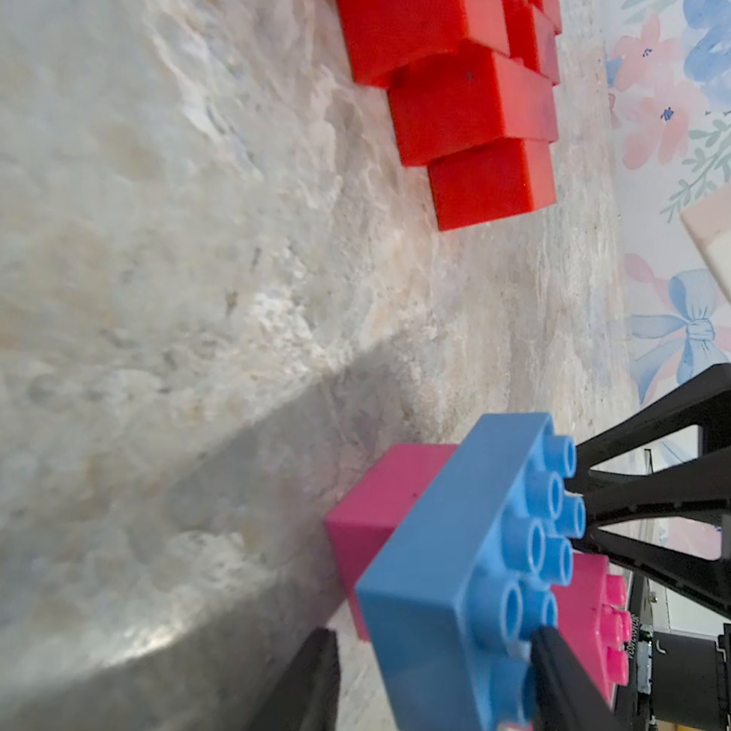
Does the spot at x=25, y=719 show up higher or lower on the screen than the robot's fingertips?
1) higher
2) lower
2)
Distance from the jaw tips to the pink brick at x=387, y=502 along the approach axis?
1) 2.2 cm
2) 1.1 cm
1)
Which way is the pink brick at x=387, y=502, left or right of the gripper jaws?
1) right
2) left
2)
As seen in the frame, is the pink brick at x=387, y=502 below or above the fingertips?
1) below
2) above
2)
